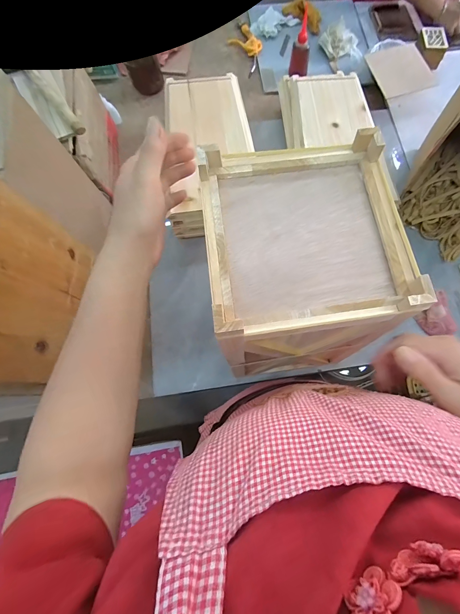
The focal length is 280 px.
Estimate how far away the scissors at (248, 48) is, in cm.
95.7
